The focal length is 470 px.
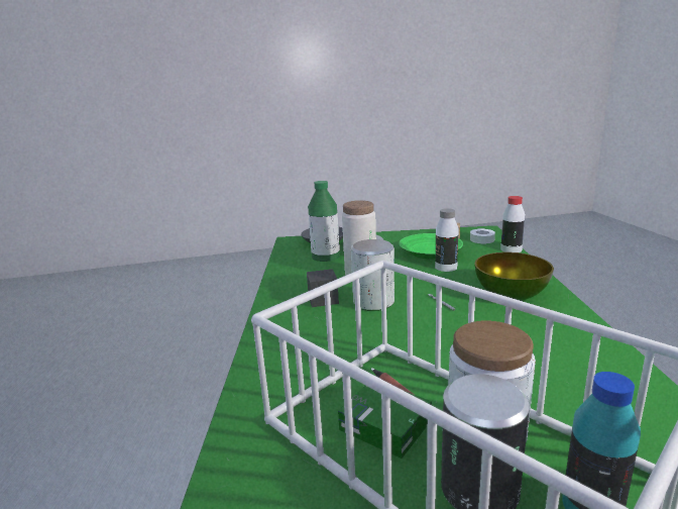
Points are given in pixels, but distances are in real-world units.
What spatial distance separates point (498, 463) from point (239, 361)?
41.3 centimetres

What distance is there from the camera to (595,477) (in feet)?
1.280

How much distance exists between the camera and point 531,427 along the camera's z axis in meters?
0.530

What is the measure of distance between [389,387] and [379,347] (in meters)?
0.306

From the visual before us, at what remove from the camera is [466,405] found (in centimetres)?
40.6

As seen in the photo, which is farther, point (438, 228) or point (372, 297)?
point (438, 228)

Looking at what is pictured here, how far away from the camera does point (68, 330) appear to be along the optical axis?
2403mm

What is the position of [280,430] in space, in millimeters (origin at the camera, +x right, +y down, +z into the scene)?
(-65, 200, 540)

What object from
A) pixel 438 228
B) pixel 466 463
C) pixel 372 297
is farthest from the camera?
pixel 438 228

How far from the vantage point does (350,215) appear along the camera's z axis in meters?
0.904

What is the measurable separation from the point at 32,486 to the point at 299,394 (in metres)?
1.336

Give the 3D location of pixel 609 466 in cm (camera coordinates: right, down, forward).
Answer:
(22.4, 17.4, 38.1)

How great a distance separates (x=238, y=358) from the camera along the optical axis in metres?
0.707

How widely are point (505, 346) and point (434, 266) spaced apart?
0.541m

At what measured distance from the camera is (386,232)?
4.055 feet

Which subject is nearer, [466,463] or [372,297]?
[466,463]

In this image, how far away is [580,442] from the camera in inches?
15.53

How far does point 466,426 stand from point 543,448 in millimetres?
225

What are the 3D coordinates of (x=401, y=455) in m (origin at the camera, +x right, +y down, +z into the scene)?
(0.066, 0.213, 0.498)

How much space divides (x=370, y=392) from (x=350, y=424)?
0.126 metres

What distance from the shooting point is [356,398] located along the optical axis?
554 mm

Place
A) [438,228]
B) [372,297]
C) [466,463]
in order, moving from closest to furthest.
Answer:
[466,463]
[372,297]
[438,228]

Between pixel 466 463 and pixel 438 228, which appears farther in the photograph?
pixel 438 228
